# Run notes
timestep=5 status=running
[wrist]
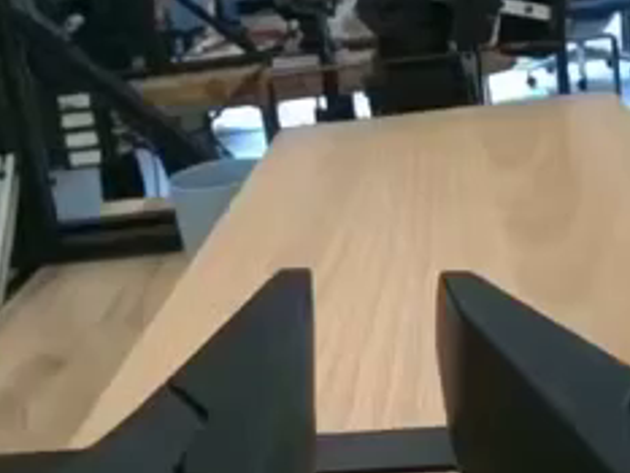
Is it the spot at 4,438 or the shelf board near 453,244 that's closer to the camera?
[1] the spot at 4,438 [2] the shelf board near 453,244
2
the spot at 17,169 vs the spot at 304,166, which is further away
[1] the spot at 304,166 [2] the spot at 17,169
2
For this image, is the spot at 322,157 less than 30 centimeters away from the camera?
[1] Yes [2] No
2
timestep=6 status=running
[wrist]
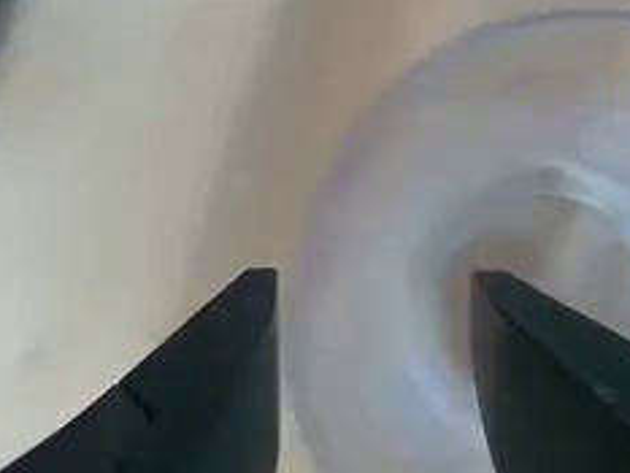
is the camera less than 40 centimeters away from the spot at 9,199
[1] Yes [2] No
1
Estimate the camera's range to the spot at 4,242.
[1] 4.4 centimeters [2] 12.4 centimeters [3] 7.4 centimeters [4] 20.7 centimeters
4
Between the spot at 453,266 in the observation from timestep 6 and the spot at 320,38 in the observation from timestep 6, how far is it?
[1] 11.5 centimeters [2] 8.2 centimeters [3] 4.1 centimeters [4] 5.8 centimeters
4
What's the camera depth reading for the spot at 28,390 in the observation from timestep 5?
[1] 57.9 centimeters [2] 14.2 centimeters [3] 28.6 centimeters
1
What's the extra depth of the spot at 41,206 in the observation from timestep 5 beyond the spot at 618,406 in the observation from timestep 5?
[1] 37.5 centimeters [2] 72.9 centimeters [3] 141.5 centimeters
2
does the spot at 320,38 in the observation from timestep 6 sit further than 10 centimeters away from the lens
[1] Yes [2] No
1
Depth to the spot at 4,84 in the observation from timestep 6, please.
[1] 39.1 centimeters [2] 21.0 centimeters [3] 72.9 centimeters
2
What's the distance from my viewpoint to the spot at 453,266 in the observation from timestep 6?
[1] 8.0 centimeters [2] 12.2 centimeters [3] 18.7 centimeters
3
